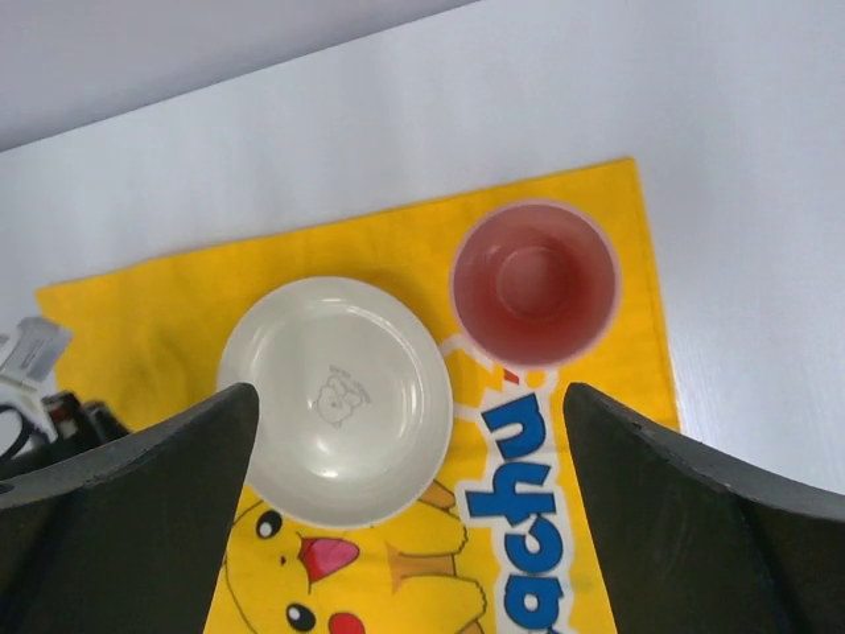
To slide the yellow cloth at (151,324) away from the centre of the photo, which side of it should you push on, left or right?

Right.

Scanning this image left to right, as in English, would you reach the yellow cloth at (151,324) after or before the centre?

Before.

